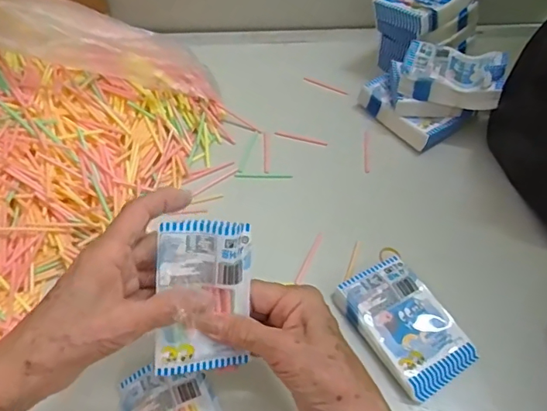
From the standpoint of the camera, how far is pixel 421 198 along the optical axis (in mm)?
520

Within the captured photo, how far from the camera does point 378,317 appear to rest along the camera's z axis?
0.416 m

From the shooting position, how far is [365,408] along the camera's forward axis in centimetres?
29.5

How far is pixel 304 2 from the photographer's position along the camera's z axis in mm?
805

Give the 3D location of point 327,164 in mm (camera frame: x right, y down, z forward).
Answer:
(61, -47, 550)

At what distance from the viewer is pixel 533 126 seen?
44.7 cm

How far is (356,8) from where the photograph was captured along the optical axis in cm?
78.9

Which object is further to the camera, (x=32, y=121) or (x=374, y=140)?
(x=374, y=140)

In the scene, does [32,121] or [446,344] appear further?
[32,121]

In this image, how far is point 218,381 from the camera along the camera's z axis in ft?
1.315

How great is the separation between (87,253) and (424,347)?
0.276 metres

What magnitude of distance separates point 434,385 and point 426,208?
193 mm

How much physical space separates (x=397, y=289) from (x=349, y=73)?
0.320m

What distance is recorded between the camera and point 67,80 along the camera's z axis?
54.6 centimetres

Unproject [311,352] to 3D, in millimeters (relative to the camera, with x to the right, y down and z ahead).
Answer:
(24, 91, 300)

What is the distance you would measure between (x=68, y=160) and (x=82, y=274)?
266mm

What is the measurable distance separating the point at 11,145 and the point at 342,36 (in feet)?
1.453

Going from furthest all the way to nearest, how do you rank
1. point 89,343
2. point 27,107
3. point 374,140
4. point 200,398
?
1. point 374,140
2. point 27,107
3. point 200,398
4. point 89,343

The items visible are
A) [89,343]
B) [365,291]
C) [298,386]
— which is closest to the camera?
[89,343]

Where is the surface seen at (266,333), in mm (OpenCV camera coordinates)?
(-5, 82, 312)

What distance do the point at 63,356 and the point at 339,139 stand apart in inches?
15.43

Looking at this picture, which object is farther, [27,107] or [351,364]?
[27,107]

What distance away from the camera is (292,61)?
64.4cm
